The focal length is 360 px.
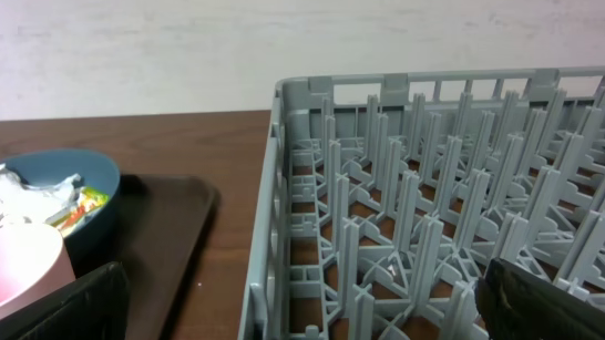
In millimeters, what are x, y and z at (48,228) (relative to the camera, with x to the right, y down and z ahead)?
(-169, 39, 236)

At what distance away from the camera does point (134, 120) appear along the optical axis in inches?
23.63

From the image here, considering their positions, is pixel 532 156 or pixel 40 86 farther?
pixel 40 86

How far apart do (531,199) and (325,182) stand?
0.192 meters

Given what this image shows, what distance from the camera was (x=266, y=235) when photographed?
0.207 m

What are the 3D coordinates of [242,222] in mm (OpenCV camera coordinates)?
(-62, 54, 373)

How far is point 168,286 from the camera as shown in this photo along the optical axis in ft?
1.000

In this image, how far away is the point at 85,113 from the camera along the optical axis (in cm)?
61.2

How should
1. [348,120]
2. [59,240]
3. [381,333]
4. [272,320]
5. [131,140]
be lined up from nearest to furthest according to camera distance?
[272,320] → [59,240] → [381,333] → [348,120] → [131,140]

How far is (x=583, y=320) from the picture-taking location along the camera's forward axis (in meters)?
0.066

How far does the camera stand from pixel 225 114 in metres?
0.607

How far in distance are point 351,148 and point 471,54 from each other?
282 millimetres

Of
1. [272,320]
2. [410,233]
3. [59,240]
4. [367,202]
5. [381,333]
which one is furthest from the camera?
[367,202]

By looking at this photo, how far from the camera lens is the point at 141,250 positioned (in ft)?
1.117

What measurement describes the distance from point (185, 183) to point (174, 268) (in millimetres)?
126

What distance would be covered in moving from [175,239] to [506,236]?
290mm

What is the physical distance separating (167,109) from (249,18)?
21.0 cm

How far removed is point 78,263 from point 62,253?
10.3cm

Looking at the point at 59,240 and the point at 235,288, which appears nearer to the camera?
the point at 59,240

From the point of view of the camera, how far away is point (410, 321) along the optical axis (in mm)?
265

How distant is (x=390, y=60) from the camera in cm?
56.9

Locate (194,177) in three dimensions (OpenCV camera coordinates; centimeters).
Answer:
(-12.7, 0.9, 42.2)

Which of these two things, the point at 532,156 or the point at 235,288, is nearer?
the point at 235,288
